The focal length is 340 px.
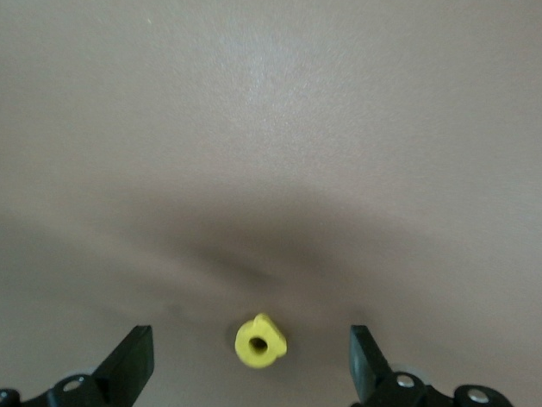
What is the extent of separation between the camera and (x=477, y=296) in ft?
0.597

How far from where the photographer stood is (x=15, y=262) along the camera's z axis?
0.184 meters

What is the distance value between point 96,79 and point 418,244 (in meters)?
0.189

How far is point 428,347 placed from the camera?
0.187 meters

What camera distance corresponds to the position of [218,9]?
0.164m

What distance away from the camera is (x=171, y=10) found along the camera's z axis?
16.5cm

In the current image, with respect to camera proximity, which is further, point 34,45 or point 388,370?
point 34,45

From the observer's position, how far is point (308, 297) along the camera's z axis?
0.184m

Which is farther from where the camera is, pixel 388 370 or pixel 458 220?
pixel 458 220

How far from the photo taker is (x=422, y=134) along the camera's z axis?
171 mm

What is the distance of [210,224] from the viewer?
7.05 inches

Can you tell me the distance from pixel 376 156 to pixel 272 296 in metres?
0.093

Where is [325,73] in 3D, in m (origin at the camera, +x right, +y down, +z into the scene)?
(0.027, -0.065, 0.167)

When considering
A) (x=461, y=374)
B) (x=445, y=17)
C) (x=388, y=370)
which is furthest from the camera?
(x=461, y=374)

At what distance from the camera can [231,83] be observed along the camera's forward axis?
16.9 cm

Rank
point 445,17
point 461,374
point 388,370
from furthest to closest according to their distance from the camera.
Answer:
point 461,374
point 445,17
point 388,370

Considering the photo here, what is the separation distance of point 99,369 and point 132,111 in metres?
0.120

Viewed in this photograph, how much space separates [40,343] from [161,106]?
0.152 metres

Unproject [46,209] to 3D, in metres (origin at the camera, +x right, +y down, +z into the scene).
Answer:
(-0.121, 0.003, 0.179)

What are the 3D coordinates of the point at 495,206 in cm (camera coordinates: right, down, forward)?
(11.9, 0.2, 17.5)

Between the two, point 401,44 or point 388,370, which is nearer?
point 388,370

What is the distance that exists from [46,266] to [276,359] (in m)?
0.138

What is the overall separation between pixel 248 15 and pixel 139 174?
0.098m
